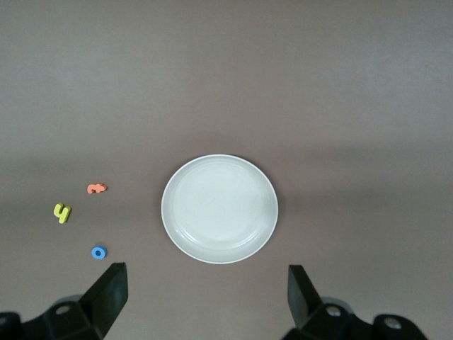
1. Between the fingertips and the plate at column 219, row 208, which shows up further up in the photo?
the plate at column 219, row 208
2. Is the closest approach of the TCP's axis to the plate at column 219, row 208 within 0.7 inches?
nope
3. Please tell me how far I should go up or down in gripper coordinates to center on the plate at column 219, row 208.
1.7 inches down
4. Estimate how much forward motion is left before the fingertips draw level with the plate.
12.6 inches
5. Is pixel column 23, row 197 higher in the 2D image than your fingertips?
yep
